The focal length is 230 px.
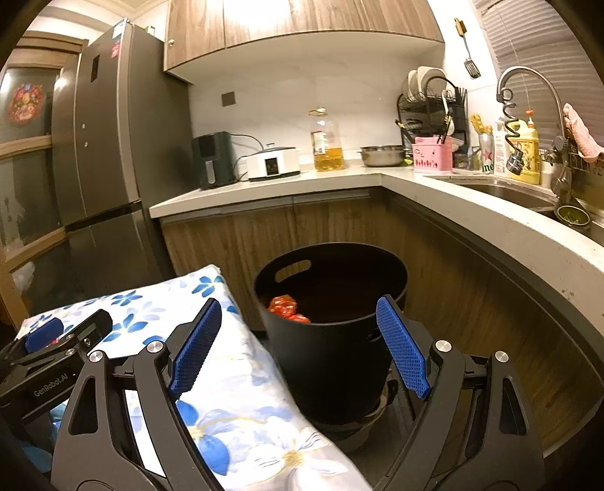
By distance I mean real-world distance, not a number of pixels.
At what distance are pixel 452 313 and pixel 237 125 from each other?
4.614 feet

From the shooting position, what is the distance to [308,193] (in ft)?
2.76

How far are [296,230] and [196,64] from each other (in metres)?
1.06

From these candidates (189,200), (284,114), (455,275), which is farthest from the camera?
(284,114)

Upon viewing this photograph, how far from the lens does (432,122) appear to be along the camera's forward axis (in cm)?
87.4

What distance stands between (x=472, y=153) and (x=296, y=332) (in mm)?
1095

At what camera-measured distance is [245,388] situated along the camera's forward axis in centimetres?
23.0

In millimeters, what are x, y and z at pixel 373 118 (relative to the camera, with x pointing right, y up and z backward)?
(451, 740, -1208)

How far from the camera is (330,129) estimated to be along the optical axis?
41.75 inches

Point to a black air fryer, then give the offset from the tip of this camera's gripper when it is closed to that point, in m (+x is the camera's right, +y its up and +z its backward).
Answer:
(213, 159), offset (-0.453, 0.464, -0.971)

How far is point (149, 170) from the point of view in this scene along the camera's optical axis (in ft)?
2.83

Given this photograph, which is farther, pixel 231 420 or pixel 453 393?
pixel 231 420

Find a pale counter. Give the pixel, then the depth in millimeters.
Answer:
(264, 189), 830 millimeters

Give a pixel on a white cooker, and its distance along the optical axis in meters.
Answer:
(274,162), 1.024 meters

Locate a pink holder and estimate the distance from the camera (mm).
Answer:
[432,152], 662 mm

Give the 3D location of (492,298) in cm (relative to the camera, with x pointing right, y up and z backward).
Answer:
(31.1, -9.3, -26.2)

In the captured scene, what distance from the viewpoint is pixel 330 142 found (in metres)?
1.09

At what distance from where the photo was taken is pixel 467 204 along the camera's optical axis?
0.29m

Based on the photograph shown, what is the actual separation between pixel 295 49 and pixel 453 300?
134.2 centimetres

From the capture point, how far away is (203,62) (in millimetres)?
881

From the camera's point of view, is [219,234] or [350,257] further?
[219,234]

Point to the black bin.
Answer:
[332,332]

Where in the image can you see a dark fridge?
[109, 151]
